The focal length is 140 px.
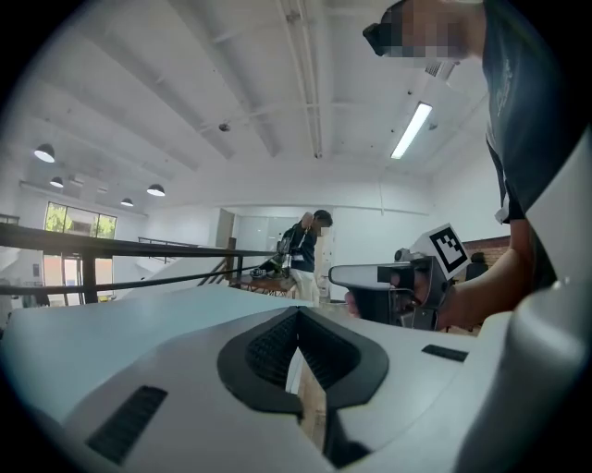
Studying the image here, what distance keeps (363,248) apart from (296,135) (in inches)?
119.44

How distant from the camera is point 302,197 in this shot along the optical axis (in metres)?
3.221

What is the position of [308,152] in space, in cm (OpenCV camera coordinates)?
(33.5, -221.1, 331.6)

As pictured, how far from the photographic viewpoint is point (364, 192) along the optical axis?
298.5cm

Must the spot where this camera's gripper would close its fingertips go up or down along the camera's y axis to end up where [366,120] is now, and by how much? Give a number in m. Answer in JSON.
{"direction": "up", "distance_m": 2.261}

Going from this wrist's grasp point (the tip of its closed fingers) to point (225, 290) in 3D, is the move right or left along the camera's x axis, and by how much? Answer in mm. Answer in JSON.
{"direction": "left", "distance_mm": 510}

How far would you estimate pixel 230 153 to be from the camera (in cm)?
357.6

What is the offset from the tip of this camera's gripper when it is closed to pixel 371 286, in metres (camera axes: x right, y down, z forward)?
(0.083, 0.006, 0.040)

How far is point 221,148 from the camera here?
10.510ft

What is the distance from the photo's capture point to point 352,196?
3021mm

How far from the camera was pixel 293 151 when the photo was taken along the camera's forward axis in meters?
3.327

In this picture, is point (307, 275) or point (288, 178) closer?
point (307, 275)

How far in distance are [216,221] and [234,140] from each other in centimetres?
248.2

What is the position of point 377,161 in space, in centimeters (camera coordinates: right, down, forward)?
(208.7, -194.2, 299.9)

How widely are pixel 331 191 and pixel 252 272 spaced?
254.7cm

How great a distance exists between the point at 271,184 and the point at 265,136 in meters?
1.165

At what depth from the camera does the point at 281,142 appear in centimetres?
305.8

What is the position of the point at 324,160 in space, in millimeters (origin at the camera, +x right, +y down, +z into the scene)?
(716, -1941, 3214)

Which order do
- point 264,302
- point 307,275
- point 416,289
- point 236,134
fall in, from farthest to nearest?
1. point 236,134
2. point 307,275
3. point 264,302
4. point 416,289

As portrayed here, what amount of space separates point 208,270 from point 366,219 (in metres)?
3.823

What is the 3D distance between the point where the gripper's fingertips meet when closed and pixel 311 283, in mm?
1580

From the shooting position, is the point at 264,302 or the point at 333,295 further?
the point at 333,295

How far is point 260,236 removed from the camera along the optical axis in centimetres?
527.6

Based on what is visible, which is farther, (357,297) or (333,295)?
(333,295)

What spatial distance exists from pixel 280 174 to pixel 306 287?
9.472 feet

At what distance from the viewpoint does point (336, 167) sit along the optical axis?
314.7 cm

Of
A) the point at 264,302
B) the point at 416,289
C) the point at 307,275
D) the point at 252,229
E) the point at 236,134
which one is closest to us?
the point at 416,289
